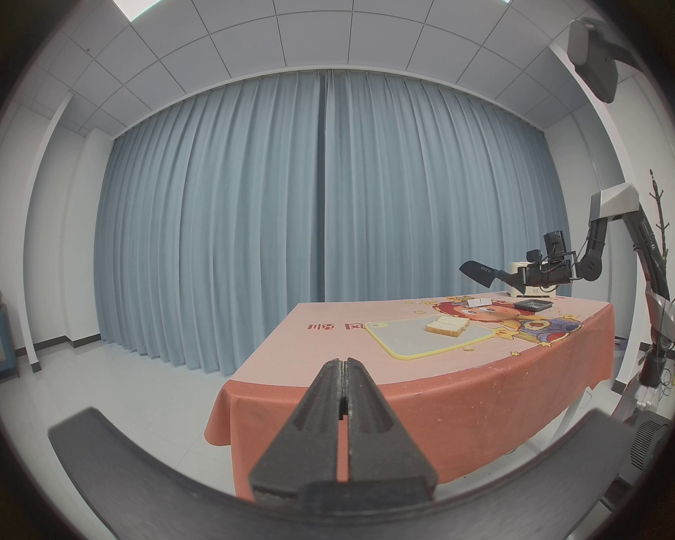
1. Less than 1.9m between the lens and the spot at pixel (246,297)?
yes
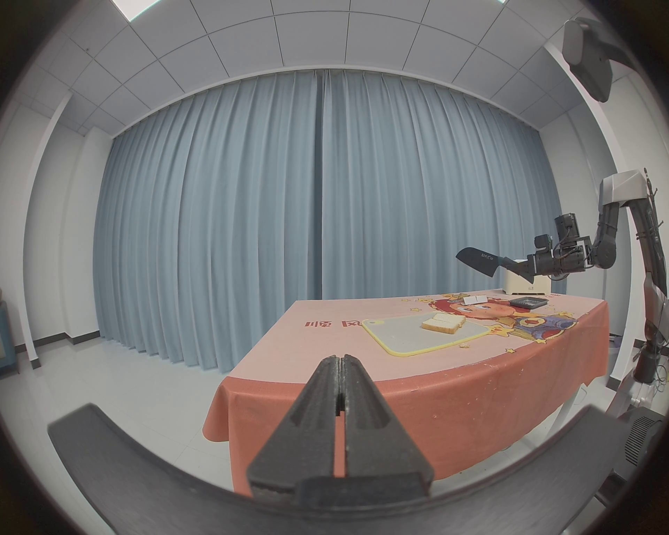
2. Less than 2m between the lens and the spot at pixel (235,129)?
yes
